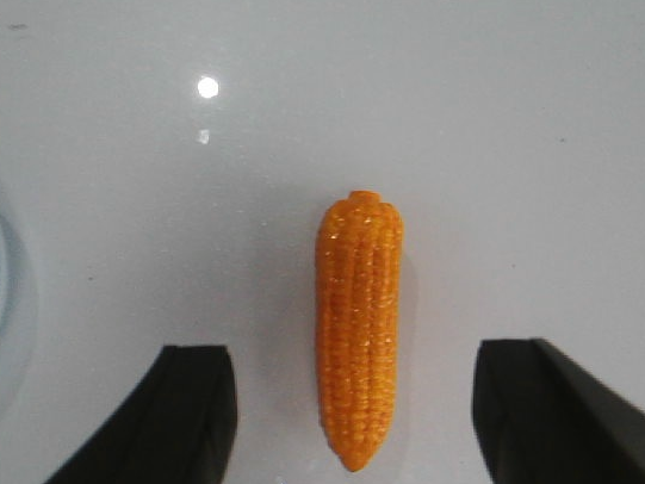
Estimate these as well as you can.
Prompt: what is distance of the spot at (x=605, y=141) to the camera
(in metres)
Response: 0.347

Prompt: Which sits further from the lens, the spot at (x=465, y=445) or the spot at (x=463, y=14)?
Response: spot at (x=463, y=14)

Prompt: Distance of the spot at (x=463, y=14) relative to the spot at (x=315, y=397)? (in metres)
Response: 0.251

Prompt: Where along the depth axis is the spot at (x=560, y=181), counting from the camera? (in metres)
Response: 0.342

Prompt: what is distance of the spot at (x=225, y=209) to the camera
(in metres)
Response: 0.342

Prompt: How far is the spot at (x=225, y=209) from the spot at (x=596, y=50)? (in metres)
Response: 0.249

